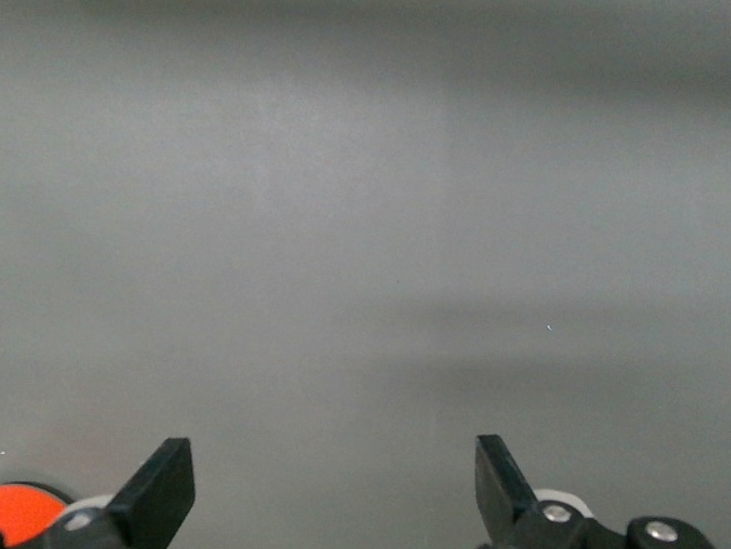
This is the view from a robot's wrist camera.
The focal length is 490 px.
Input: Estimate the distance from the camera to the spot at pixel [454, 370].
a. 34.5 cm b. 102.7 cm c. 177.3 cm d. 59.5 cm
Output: d. 59.5 cm
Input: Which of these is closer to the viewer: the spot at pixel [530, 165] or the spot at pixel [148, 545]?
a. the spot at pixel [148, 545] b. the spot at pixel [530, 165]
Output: a. the spot at pixel [148, 545]
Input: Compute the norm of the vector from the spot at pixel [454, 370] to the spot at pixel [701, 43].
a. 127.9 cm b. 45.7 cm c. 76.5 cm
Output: b. 45.7 cm
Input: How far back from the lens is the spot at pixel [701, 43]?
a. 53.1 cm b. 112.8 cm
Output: a. 53.1 cm
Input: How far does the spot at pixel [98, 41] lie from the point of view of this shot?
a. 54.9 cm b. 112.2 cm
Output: a. 54.9 cm
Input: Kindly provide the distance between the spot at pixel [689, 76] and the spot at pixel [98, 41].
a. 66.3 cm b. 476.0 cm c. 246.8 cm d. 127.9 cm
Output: a. 66.3 cm
